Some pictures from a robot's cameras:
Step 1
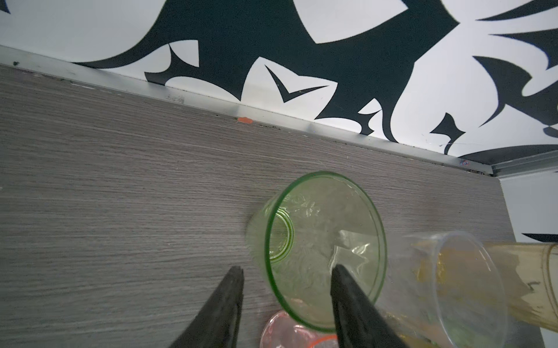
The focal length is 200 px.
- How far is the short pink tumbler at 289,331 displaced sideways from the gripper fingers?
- 0.006 meters to the right
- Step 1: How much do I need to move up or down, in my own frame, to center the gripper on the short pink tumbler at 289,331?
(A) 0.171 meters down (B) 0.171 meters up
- A
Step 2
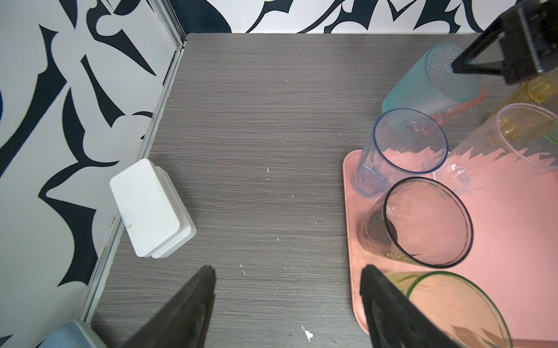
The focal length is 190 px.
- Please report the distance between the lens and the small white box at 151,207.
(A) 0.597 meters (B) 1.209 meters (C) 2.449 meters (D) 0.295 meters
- D
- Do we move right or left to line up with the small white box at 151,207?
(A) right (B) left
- B
